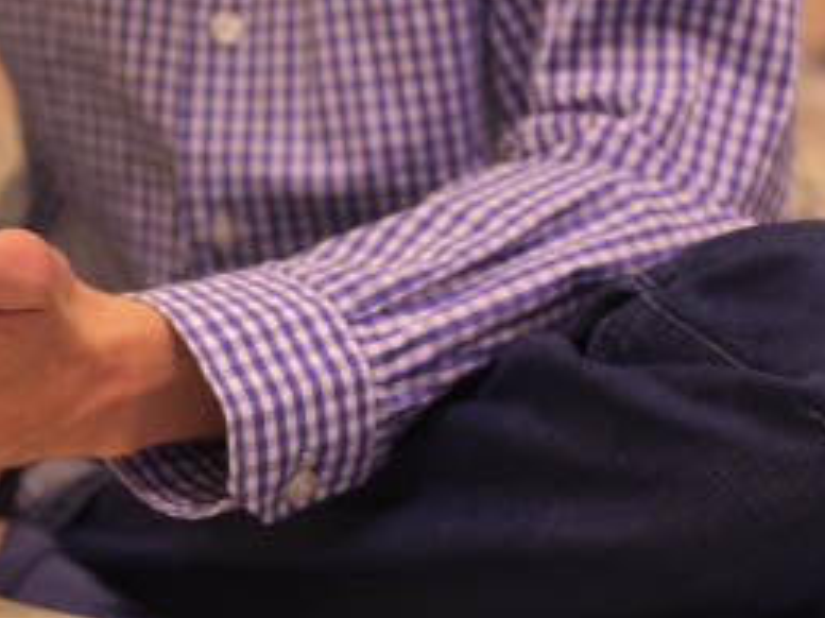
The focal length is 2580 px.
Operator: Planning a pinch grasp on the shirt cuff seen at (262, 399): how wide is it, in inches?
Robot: 3.1 inches
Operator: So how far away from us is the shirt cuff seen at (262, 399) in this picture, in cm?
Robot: 83.4 centimeters
